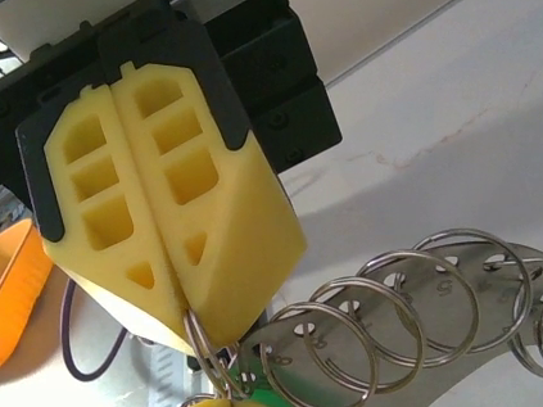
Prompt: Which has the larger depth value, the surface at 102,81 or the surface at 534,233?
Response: surface at 534,233

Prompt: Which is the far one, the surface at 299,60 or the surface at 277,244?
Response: surface at 299,60

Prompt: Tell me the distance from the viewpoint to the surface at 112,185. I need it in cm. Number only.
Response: 11.0

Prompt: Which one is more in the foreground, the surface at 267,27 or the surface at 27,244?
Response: surface at 267,27

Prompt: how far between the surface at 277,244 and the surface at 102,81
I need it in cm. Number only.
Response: 5.8

